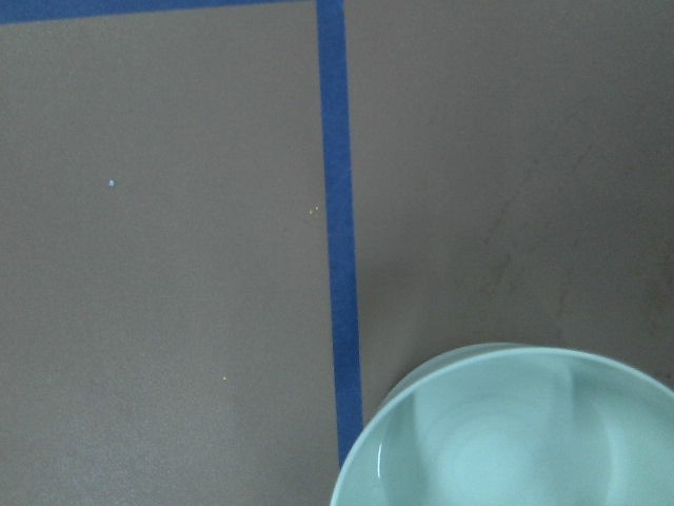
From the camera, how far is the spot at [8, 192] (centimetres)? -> Roughly 19.0 cm.
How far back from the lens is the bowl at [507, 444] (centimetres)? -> Estimated at 18.7 cm.
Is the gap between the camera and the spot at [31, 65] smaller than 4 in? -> no
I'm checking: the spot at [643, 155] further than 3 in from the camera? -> yes
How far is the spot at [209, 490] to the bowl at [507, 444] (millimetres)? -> Approximately 119 mm.
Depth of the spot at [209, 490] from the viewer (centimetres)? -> Looks like 19.7 cm.
